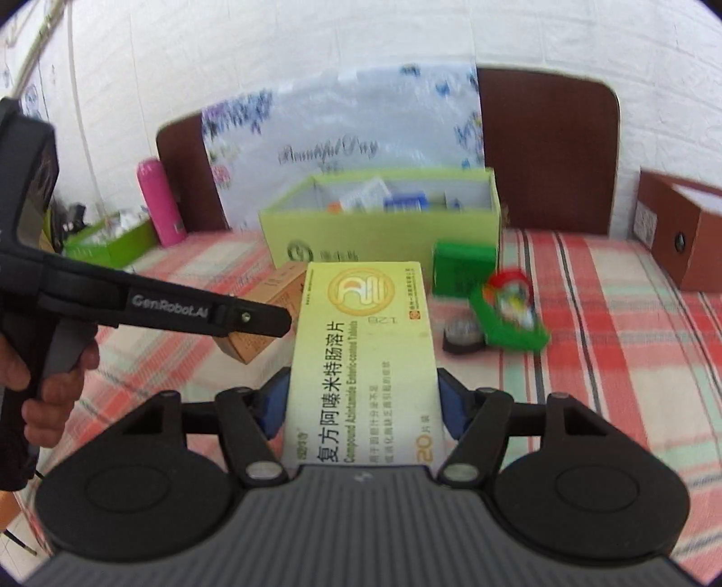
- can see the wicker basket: no
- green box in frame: yes
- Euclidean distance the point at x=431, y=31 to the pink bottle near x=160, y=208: 23.6 inches
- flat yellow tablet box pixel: x=363, y=357
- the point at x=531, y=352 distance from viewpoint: 10.6 inches
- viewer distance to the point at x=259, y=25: 16.3 inches
